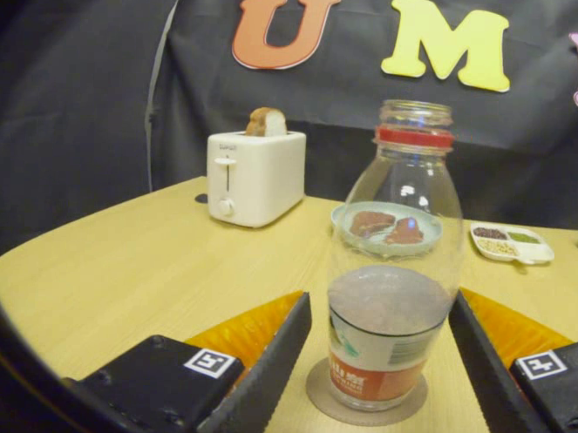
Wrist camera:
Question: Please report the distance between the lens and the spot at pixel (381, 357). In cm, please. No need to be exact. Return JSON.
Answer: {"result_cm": 11}

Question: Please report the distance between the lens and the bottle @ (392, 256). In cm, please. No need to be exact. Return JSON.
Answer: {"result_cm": 10}

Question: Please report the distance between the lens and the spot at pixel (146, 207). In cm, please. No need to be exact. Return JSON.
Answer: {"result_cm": 53}

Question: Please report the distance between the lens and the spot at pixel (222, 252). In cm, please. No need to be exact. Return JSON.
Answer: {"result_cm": 39}

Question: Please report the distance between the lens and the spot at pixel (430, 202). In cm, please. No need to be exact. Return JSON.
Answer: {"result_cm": 10}

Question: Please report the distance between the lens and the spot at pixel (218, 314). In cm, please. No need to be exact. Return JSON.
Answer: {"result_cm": 26}

